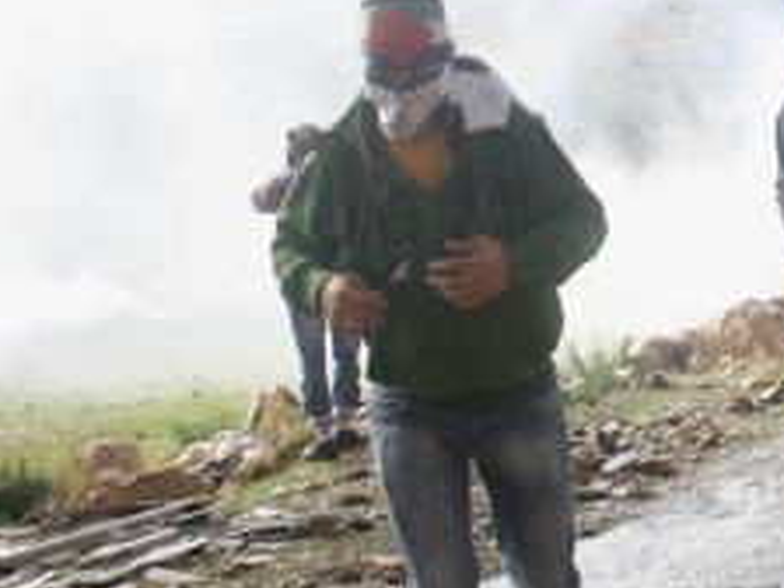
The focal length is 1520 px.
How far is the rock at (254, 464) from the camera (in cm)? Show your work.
Edge pixels: (224, 482), (276, 446)
Real size ≈ 38.1 cm
Apparent size = √((276 − 224)² + (482 − 446)²) = 63 px
Depth = focal length × real size / apparent size = 1520 × 38.1 / 63 = 919.2 cm
